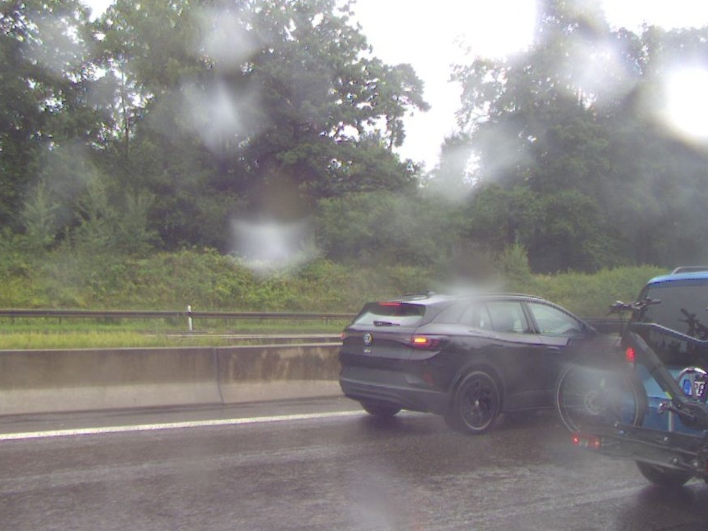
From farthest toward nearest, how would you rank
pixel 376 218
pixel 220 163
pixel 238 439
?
pixel 376 218 → pixel 220 163 → pixel 238 439

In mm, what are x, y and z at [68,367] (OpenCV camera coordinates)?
(-3641, 1245, 9682)

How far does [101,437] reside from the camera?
9.82 m

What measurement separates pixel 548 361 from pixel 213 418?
4.63 metres

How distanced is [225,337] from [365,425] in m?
3.44

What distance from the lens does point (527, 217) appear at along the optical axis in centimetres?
6644

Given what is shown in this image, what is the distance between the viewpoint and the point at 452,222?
2627 inches

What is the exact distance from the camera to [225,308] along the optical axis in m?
36.7

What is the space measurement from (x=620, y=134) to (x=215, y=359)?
222 feet

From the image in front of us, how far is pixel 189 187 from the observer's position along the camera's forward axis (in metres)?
51.1

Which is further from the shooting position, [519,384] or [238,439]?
[238,439]

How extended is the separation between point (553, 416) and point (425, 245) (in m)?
56.3

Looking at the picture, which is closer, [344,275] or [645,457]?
[645,457]

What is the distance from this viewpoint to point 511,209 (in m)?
66.0

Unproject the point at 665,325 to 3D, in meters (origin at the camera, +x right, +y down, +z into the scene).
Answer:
(2.11, 0.41, 5.83)

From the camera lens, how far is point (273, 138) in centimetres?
5686

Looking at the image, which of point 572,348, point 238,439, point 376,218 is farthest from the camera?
point 376,218

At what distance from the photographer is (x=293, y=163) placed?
54.9m

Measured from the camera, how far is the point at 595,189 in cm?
7731

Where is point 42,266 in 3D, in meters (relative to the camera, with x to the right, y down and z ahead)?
(-14.62, -0.01, 35.59)

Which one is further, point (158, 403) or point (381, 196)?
point (381, 196)

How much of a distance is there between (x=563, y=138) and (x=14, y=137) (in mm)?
45475

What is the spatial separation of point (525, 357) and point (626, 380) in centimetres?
78
